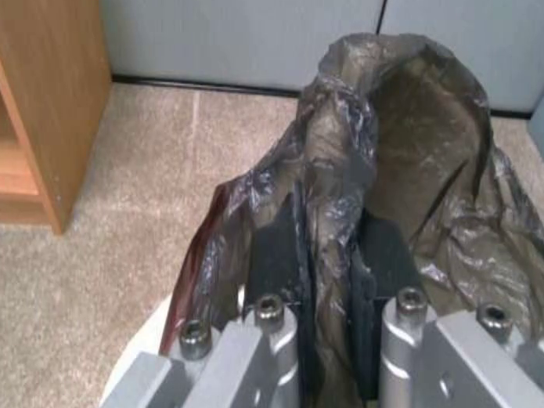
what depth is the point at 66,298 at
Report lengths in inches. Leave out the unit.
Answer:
22.7
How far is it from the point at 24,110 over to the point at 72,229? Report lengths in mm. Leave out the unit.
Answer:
177
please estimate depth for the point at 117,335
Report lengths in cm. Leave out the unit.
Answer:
55.1
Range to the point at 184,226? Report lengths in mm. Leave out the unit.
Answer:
665
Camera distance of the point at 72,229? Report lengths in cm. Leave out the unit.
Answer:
64.8
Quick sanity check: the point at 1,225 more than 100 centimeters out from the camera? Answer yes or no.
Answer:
no
